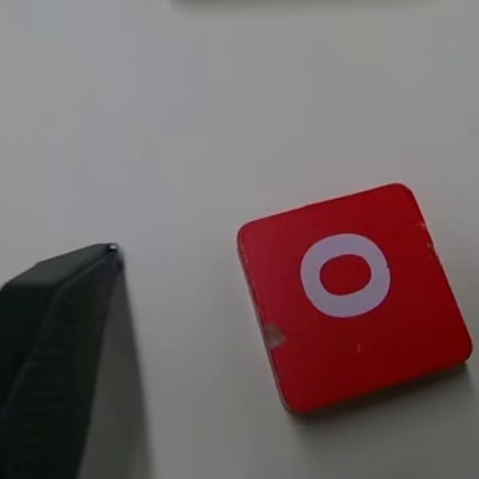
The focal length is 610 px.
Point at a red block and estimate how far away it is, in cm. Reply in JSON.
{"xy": [359, 316], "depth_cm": 9.3}
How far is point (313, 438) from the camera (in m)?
0.10
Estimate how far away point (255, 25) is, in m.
0.12
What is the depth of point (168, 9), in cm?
12.4
